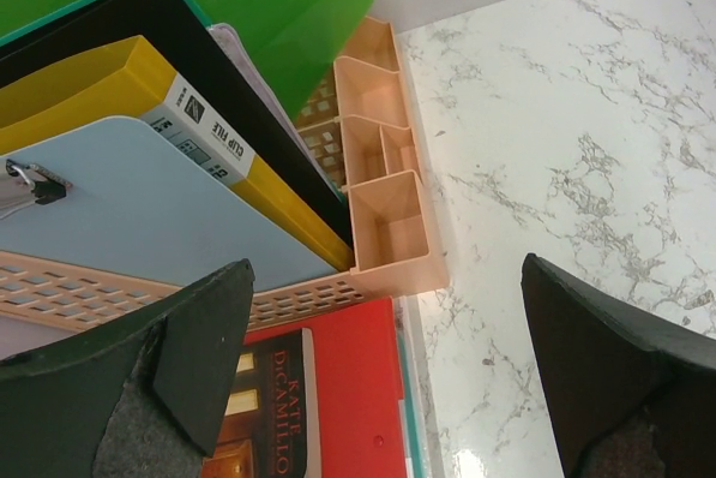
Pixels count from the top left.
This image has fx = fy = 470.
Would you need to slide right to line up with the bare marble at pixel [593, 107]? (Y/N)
Y.

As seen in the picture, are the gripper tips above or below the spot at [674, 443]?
Above.

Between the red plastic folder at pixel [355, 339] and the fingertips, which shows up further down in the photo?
The red plastic folder at pixel [355, 339].

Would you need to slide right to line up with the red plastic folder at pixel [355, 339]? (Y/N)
N.

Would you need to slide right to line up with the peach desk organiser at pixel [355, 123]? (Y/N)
N.

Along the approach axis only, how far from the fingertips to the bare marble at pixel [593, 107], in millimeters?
Around 314 millimeters.

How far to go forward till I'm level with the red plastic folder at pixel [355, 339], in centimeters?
Around 9.6 centimeters.

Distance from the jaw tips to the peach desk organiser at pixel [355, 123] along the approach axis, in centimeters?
Around 28.7 centimeters.

